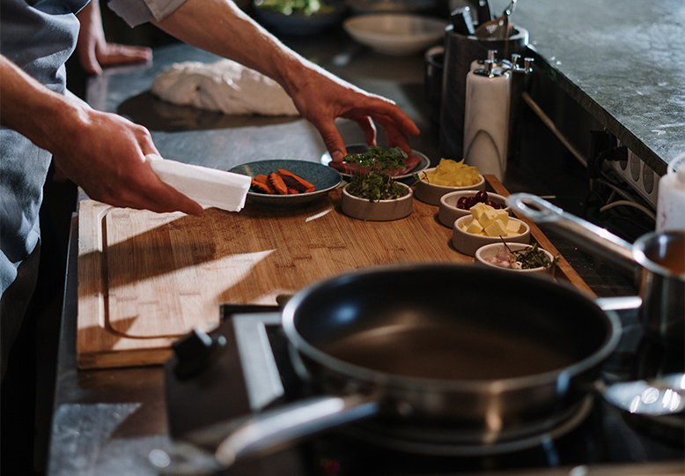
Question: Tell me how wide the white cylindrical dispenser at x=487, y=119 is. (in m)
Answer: 0.07 m

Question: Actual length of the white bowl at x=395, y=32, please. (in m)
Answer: 0.25 m

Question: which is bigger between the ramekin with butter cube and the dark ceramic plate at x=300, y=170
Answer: The dark ceramic plate

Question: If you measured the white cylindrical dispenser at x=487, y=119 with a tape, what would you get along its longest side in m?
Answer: 0.17 m

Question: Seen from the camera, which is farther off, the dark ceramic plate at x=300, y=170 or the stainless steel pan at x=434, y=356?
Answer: The dark ceramic plate

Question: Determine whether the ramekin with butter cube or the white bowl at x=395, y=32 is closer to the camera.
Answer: The ramekin with butter cube

